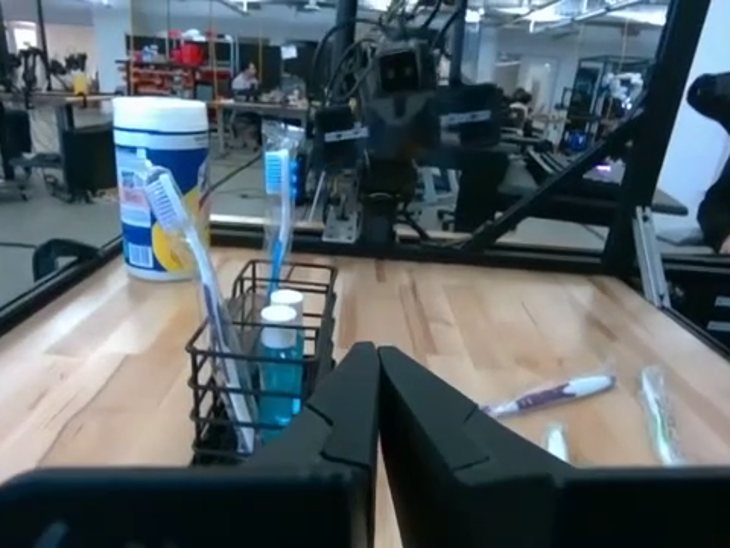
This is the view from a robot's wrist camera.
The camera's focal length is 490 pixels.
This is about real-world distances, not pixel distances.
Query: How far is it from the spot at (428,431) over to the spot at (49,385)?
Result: ~0.446 m
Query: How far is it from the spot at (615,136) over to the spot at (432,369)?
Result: ~0.484 m
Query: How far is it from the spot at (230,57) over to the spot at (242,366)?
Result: ~4.161 m
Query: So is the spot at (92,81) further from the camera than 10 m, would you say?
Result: No
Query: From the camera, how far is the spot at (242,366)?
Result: ~0.310 m
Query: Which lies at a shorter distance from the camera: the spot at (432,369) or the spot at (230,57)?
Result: The spot at (432,369)
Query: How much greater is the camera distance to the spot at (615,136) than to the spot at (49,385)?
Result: ~0.335 m
